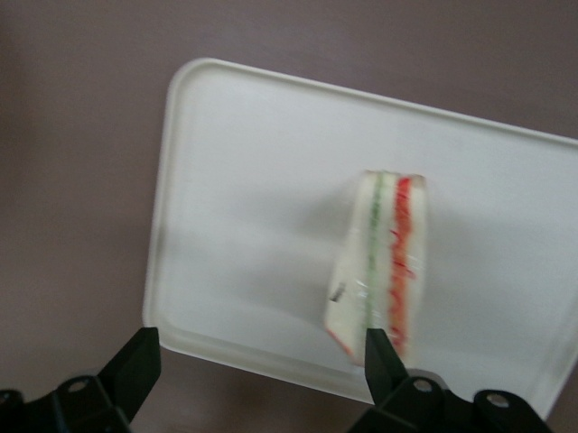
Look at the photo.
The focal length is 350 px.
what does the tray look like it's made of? It looks like white plastic.
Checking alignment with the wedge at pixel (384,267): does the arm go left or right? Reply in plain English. I'd say right.
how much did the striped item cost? Can't tell from a photo.
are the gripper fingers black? Yes, both gripper fingers are black.
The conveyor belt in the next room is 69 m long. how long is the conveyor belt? The conveyor belt is 69 m long.
